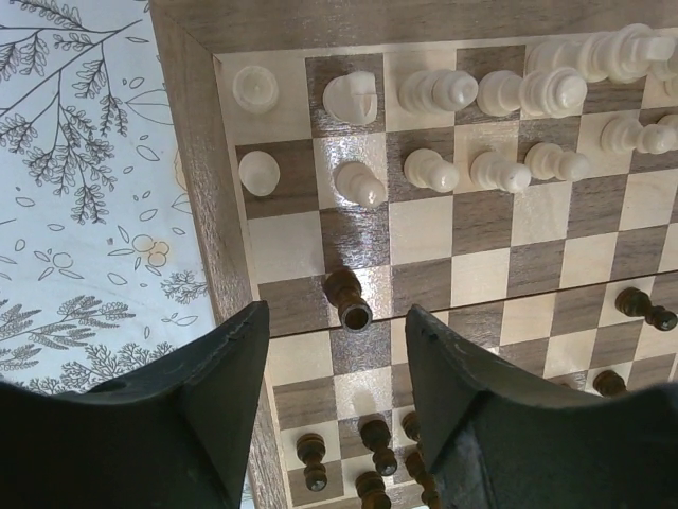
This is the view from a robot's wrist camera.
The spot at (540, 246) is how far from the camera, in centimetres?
20.6 centimetres

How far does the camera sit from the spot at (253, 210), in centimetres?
17.2 centimetres

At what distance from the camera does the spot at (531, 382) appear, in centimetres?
7.8 centimetres

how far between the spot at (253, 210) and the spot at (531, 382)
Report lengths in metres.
0.126 metres

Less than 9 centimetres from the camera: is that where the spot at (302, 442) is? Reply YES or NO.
NO

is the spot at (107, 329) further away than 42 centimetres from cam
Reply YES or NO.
NO

